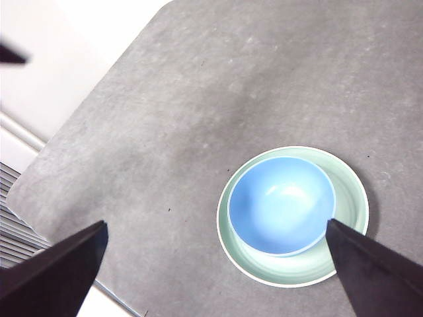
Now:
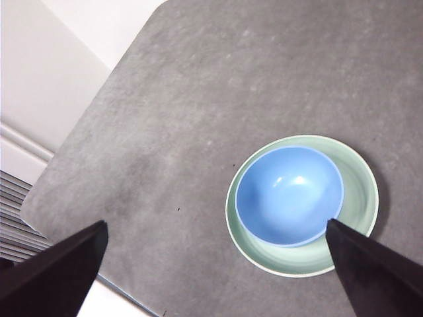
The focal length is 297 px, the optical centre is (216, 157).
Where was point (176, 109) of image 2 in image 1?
[174, 109]
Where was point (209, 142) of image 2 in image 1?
[205, 145]
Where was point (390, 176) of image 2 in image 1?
[382, 194]
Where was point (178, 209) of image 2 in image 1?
[169, 210]
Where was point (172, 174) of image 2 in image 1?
[166, 173]
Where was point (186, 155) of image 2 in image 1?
[181, 156]
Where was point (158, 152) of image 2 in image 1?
[152, 150]
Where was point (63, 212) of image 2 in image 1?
[51, 204]
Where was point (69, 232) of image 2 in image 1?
[55, 224]
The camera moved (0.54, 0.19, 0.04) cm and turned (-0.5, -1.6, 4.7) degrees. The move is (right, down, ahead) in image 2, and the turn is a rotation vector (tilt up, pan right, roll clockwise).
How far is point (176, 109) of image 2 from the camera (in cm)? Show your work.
In image 1: (174, 109)
Lens distortion: small
Without the rotation = (174, 109) rotated by (0.5, 1.6, -4.7) degrees = (178, 110)
Shift in x = 178 - 176 = 2 px, too small to triangulate
Estimated depth ≈ 64.9 cm
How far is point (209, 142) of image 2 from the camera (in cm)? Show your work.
In image 1: (205, 145)
Lens distortion: small
Without the rotation = (205, 145) rotated by (0.5, 1.6, -4.7) degrees = (212, 143)
Shift in x = 212 - 209 = 3 px, too small to triangulate
Estimated depth ≈ 55.1 cm
